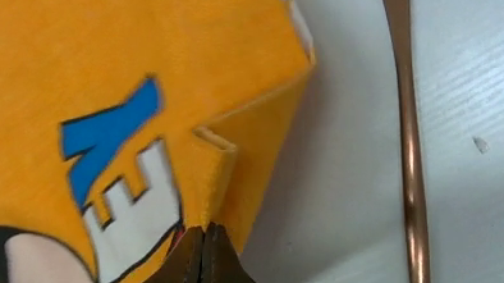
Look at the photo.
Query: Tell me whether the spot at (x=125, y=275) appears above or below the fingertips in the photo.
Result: below
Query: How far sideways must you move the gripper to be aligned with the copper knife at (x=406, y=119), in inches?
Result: right by 3.1 in
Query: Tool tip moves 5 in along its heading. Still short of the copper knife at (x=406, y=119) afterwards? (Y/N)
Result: N
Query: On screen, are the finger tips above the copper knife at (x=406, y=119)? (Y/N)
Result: N
